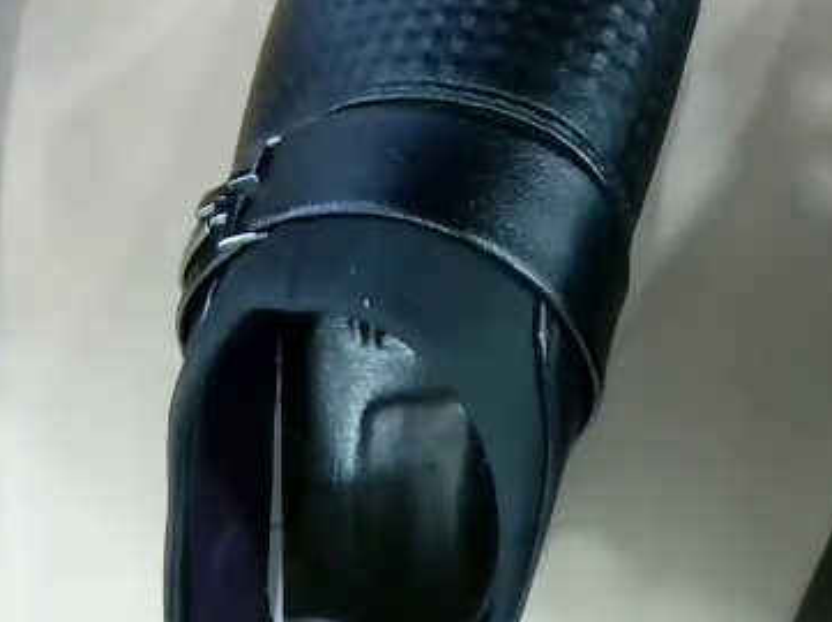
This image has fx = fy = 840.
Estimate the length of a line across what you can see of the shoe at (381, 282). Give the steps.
Physical size: about 7.6 cm
Endpoints: (196, 234), (608, 342)
Size in pixels = sqrt((608 - 196)^2 + (342 - 234)^2) = 426 px
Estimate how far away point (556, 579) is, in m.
0.233
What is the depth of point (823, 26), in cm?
18.3
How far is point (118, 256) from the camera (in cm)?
21.3
